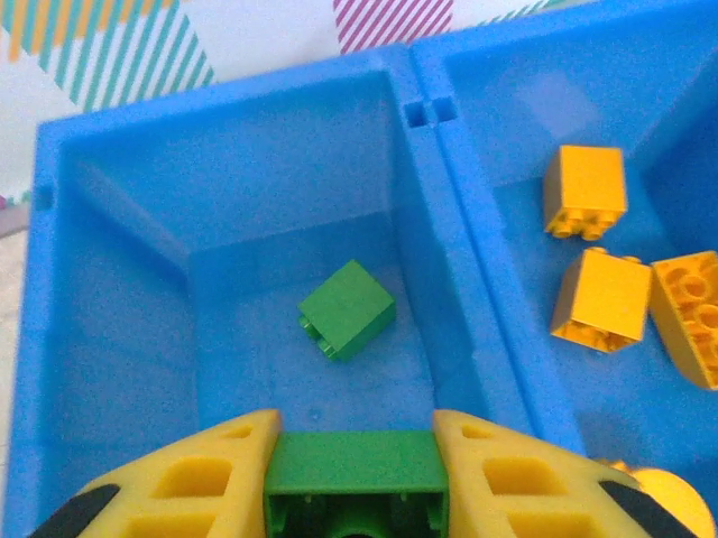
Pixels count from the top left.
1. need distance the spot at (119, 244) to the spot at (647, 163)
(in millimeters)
282mm or so.
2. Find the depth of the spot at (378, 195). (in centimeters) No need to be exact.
It's about 25cm away.
